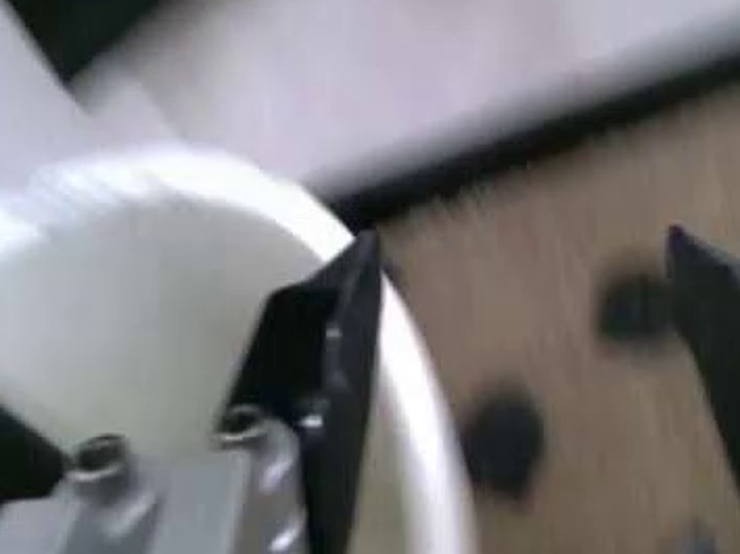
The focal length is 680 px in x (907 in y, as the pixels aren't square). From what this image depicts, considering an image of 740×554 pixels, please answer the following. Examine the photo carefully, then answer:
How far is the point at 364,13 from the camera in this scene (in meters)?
0.462

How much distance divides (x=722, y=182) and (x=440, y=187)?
22.0 cm

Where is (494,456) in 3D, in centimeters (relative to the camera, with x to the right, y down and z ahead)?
(8.4, 9.0, 45.0)

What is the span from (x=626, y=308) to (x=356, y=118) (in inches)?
8.83

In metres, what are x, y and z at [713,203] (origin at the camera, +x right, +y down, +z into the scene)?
(0.256, -0.041, 0.479)

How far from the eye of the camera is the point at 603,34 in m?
0.484

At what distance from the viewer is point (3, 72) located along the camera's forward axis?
18.55 inches

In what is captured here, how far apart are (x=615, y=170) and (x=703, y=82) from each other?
0.287 ft

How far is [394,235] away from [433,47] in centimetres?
12.8

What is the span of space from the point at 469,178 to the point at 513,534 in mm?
223

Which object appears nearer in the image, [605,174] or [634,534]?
[634,534]

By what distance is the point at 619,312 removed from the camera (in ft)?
1.528

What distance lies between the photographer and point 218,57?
0.475 metres

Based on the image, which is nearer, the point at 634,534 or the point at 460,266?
the point at 634,534

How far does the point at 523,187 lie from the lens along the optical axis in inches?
21.47

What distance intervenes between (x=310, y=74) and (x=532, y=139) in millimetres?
179

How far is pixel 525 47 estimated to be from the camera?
1.595 feet

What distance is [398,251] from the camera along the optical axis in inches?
21.96

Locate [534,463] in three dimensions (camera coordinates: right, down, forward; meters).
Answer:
(0.108, 0.092, 0.438)

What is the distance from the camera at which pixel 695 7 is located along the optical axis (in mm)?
474
